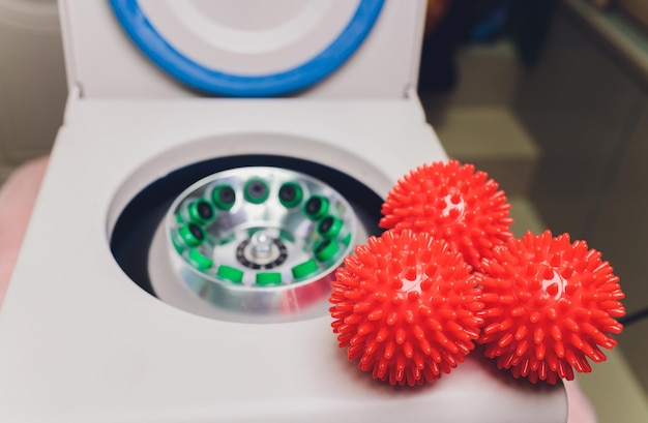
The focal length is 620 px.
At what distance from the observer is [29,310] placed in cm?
37

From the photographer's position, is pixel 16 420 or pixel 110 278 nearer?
pixel 16 420

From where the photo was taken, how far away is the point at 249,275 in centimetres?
52

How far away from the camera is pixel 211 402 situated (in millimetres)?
331

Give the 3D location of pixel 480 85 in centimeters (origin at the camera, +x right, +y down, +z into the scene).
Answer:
(29, -23, 113)

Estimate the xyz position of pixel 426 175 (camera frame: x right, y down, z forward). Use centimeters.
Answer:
(7, -3, 43)

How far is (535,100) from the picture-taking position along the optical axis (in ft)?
3.59

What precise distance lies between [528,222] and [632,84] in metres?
0.32

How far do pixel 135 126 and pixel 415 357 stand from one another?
1.19ft

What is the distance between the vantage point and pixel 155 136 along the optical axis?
0.55 meters

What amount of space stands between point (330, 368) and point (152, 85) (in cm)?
39

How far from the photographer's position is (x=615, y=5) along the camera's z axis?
912 millimetres

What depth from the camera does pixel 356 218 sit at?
0.56 m

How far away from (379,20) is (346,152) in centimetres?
16

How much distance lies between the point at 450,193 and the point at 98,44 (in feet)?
1.27

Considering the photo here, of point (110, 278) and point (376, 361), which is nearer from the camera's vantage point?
point (376, 361)

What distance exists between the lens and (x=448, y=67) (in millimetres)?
1067

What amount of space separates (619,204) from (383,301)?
0.68 m

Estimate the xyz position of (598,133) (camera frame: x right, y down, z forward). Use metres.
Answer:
(0.41, -0.12, 0.92)

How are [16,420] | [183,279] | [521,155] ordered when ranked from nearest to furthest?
[16,420] → [183,279] → [521,155]

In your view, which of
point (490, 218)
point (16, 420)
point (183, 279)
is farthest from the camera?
point (183, 279)

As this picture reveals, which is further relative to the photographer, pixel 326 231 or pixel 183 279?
pixel 326 231

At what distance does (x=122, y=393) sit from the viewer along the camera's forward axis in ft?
1.09
